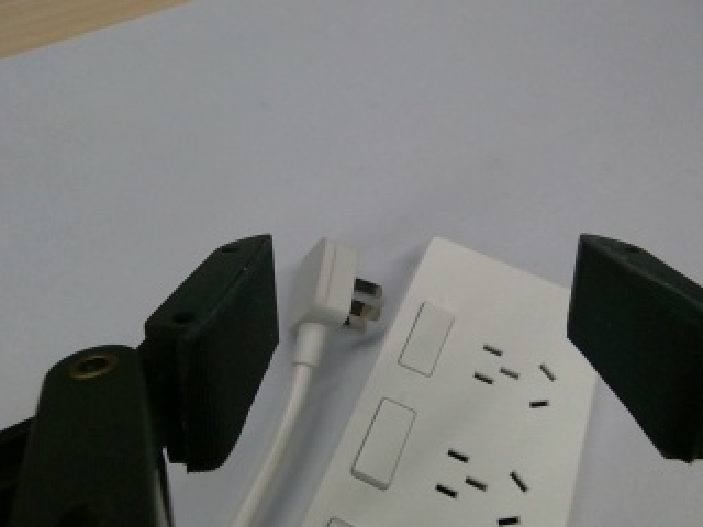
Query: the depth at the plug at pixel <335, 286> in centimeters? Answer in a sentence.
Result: It's 19.3 cm away.
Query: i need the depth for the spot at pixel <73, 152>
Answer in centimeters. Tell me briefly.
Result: Roughly 26.7 cm from the viewpoint.
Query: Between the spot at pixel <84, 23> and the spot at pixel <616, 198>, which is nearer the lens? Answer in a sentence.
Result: The spot at pixel <616, 198> is closest.
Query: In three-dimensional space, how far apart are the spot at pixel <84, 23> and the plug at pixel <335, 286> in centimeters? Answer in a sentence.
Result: My estimate is 27.6 cm.
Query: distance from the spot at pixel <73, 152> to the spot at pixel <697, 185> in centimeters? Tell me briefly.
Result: Somewhere around 35.3 cm.
